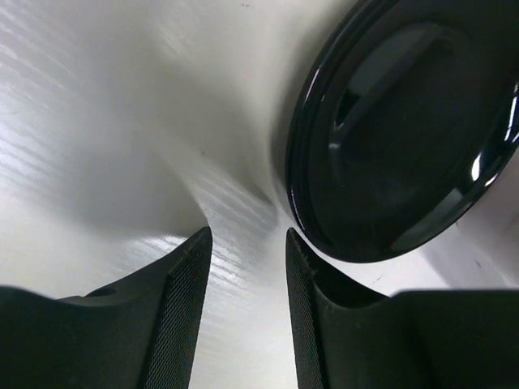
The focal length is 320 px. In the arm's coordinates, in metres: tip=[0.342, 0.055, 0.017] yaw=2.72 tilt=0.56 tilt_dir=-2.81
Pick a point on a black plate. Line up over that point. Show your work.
Black plate: pixel (405, 146)
Where the gripper would land: (243, 228)
Gap right in the image ≈ 0.080 m
Gap up in the image ≈ 0.035 m
Image right, in the arm's axes = (cos(yaw), sin(yaw)) = (cos(2.72), sin(2.72)) = (-0.912, 0.409)
Image up, in the arm's axes = (-sin(yaw), cos(yaw)) = (-0.409, -0.912)
Move = gap right · image right + gap up · image up = 0.080 · (-0.912, 0.409) + 0.035 · (-0.409, -0.912) = (-0.087, 0.001) m
New position = tip + move = (0.342, 0.055) + (-0.087, 0.001) = (0.255, 0.056) m
Distance to move = √((-0.087)² + 0.001²) = 0.087 m
Lined up before the move (within 0.02 m)? 0.087 ≥ 0.02, so no
